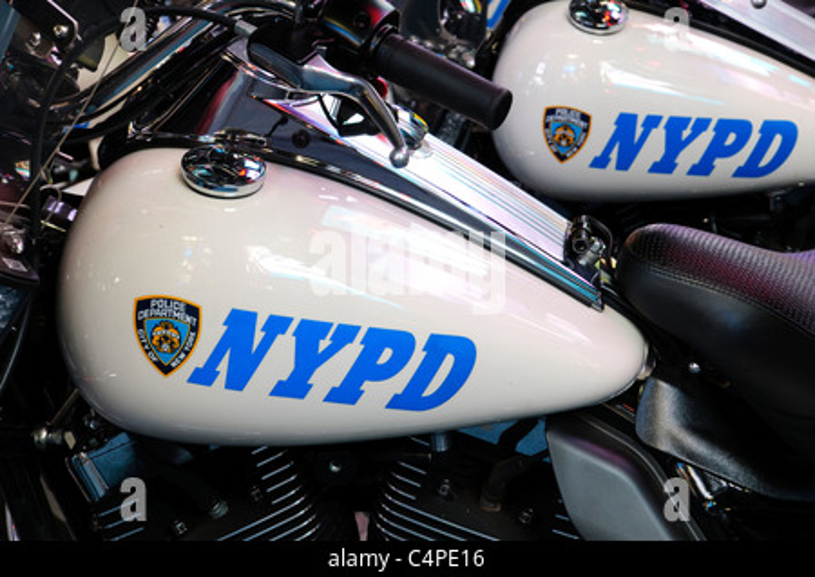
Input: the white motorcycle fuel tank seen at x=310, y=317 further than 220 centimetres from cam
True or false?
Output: false
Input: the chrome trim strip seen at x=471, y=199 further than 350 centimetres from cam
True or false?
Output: false
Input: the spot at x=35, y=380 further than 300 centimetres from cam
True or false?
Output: false
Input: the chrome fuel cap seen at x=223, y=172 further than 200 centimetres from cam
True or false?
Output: false
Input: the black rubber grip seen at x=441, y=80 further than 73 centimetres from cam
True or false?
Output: true
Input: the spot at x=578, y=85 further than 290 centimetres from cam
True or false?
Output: false
